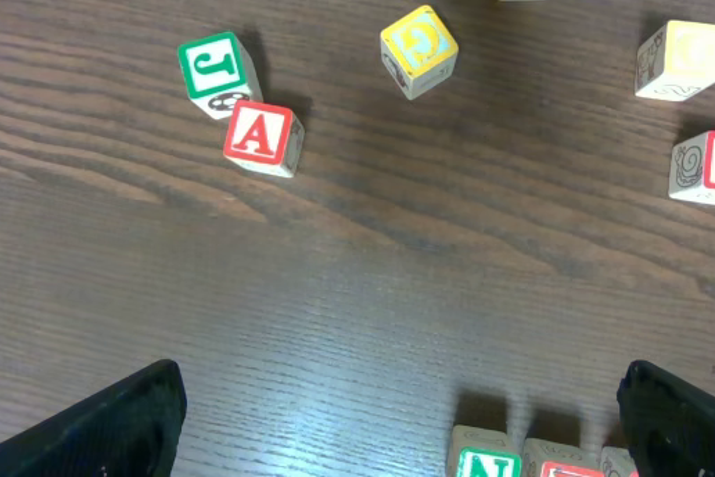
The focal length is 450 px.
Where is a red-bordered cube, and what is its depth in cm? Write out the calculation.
Location: (266, 132)
Edge pixels: (257, 170), (272, 105)
Size in pixels = sqrt((272 - 257)^2 + (170 - 105)^2) = 67 px
Actual size ≈ 3.3 cm
Distance = focal length * actual size / size in pixels = 450 * 3.3 / 67 = 22.2 cm
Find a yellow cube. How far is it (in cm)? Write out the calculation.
Location: (682, 53)
Edge pixels: (678, 99), (682, 20)
Size in pixels = sqrt((682 - 678)^2 + (99 - 20)^2) = 79 px
Actual size ≈ 4.0 cm
Distance = focal length * actual size / size in pixels = 450 * 4.0 / 79 = 22.8 cm
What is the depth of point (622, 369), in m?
0.243
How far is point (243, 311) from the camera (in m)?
0.245
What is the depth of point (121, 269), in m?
0.247
